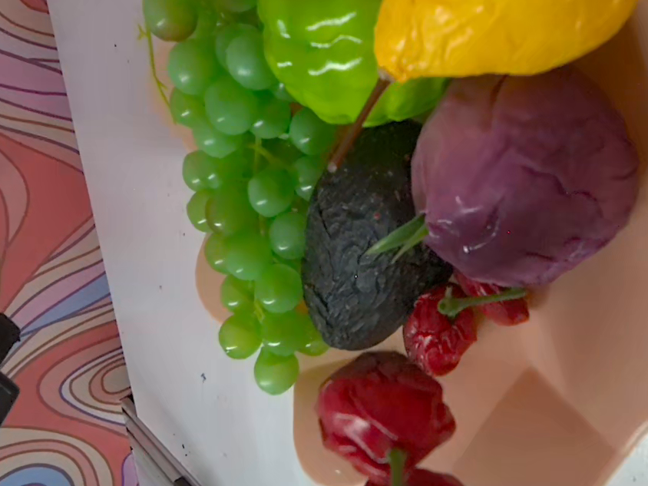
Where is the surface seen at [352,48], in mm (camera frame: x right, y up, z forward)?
(8, 47, 133)

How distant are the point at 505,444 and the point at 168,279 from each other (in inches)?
16.35

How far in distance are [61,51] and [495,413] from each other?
24.97 inches

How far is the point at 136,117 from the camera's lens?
486 mm

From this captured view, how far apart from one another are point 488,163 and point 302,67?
0.061 m

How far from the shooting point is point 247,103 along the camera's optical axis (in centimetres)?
18.8

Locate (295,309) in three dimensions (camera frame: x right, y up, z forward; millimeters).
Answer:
(-10, -25, 213)

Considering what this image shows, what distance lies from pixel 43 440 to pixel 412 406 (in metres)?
0.774

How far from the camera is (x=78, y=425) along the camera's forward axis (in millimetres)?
773

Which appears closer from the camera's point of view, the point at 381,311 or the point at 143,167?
the point at 381,311

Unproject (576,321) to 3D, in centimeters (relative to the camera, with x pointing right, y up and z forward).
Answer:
(7.2, -2.1, 13.8)

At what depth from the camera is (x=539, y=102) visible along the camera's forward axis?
4.29 inches

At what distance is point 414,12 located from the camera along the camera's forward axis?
0.097m

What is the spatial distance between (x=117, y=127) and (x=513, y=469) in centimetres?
49.6

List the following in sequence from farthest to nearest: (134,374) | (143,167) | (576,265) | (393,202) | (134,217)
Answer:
(134,374) > (134,217) > (143,167) > (393,202) > (576,265)

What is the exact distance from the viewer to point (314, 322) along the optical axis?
205 mm

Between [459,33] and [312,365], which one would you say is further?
[312,365]

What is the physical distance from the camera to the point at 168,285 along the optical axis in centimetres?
51.8

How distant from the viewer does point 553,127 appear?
0.108 m

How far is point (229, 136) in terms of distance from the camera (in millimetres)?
202

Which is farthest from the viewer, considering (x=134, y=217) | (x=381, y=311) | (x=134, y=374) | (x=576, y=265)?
(x=134, y=374)

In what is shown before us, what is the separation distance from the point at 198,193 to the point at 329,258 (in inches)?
2.92

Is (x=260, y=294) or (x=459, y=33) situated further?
(x=260, y=294)
